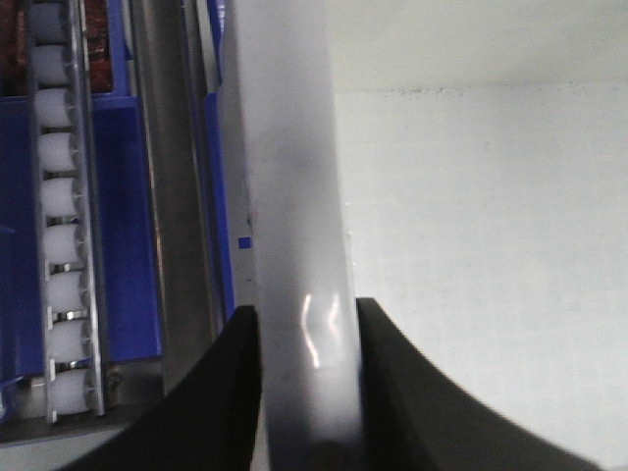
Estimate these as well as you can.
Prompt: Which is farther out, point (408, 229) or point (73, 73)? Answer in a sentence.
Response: Between point (408, 229) and point (73, 73), the one lying at greater depth is point (73, 73).

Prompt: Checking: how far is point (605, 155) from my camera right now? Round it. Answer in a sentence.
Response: As far as I can tell, point (605, 155) is 33 centimetres from the camera.

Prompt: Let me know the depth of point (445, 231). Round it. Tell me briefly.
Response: Point (445, 231) has a depth from the camera of 30 centimetres.

